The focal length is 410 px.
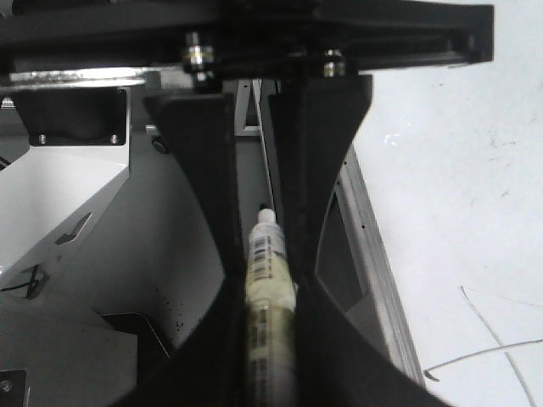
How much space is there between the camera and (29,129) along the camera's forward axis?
42.6cm

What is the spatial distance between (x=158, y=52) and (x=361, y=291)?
27.4cm

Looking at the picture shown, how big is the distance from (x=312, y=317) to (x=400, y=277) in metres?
0.237

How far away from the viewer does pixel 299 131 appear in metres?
0.123

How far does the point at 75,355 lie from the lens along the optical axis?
0.633 metres

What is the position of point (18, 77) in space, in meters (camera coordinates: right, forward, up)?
(-0.068, 0.111, 0.031)

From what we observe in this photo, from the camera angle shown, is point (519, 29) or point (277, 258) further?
point (519, 29)

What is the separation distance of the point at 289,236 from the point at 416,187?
22.3 centimetres

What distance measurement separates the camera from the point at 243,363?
0.088m

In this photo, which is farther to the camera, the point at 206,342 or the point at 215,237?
the point at 215,237

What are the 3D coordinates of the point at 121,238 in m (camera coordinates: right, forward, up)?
(-0.458, 1.250, -0.132)

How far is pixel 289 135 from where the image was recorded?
12.7 centimetres

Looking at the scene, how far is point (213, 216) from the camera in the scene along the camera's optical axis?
12.2 cm

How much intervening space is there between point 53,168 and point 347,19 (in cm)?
40.5

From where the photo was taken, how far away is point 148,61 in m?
0.119

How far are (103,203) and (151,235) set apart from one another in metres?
0.837

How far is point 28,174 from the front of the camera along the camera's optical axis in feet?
1.404

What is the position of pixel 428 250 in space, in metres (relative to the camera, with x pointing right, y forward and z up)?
(0.113, 0.305, -0.041)

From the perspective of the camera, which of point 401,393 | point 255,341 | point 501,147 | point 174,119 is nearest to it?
point 401,393

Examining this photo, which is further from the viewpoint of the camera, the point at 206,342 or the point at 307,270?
the point at 307,270

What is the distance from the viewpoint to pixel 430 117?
34.1 centimetres

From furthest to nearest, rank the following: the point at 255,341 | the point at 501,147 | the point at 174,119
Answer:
the point at 501,147
the point at 174,119
the point at 255,341

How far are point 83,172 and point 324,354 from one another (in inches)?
16.53
